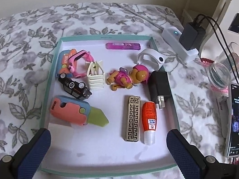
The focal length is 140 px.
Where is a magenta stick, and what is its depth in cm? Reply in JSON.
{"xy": [123, 46], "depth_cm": 32.5}
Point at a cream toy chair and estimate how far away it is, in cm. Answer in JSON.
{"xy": [96, 76], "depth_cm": 23.2}
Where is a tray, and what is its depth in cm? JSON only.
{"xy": [51, 85], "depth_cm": 26.4}
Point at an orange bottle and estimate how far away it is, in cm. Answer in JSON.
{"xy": [149, 121], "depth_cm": 21.9}
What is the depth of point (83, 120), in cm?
22.1
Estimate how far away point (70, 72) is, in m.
0.265
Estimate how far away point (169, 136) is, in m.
0.097
